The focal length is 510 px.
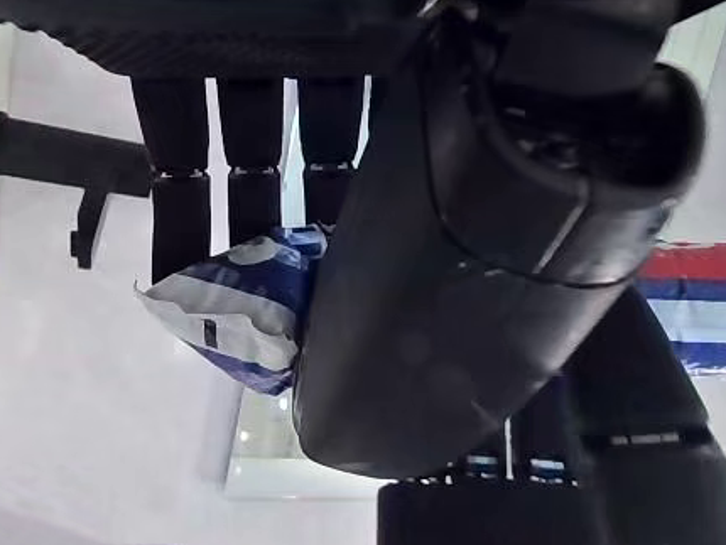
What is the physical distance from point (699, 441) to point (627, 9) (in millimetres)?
72

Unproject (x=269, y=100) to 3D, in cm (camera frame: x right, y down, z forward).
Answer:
(-2.3, -4.2, 12.1)

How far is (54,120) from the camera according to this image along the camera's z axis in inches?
19.69

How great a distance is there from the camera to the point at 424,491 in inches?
6.67

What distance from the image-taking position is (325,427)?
0.272 ft

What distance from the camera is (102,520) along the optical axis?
24.71 inches

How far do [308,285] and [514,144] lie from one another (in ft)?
0.228

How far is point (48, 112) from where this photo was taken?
49.6cm

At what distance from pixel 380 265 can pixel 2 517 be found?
28.54 inches

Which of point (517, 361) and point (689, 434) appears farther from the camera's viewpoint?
point (689, 434)

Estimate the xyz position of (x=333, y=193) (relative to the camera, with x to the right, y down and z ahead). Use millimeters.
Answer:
(-8, -21, 136)

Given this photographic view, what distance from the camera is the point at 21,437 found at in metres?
0.571

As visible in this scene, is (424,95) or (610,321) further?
(610,321)

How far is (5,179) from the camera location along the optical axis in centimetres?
50.2

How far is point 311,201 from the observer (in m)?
0.139

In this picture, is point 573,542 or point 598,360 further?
point 573,542

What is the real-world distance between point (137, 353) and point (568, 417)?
22.88 inches

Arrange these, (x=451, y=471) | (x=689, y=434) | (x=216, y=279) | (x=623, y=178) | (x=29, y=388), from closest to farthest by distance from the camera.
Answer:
(x=623, y=178) < (x=689, y=434) < (x=216, y=279) < (x=451, y=471) < (x=29, y=388)

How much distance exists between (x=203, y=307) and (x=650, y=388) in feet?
0.279

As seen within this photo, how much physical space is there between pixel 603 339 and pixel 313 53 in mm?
71

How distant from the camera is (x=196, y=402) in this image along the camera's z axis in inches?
24.73

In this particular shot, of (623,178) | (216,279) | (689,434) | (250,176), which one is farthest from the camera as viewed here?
(250,176)

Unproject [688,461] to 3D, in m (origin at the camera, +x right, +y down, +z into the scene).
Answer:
(0.051, 0.029, 0.086)
